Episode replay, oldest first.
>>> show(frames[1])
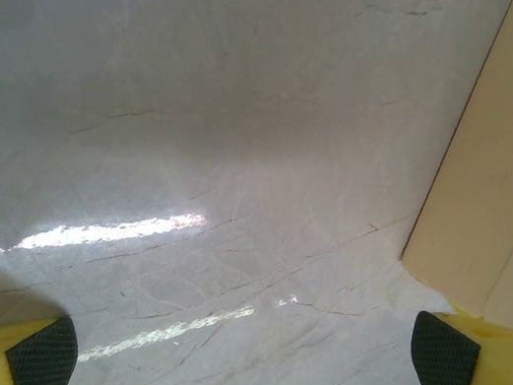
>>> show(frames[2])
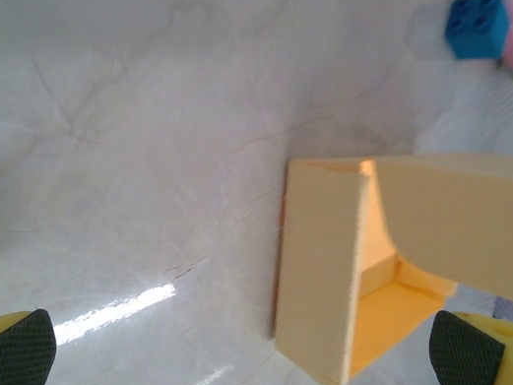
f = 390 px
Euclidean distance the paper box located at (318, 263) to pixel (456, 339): 0.10 metres
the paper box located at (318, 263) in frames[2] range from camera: 0.18 metres
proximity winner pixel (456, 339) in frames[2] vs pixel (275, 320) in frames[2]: Pixel (456, 339) in frames[2]
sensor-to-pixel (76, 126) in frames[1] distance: 0.07 metres
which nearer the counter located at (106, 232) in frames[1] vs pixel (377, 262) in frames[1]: The counter located at (106, 232) in frames[1]
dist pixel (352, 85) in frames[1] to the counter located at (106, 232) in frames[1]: 0.08 metres
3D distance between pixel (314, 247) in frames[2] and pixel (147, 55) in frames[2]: 0.11 metres
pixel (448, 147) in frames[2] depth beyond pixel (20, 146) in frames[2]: 0.24 metres
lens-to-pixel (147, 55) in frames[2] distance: 0.13 metres
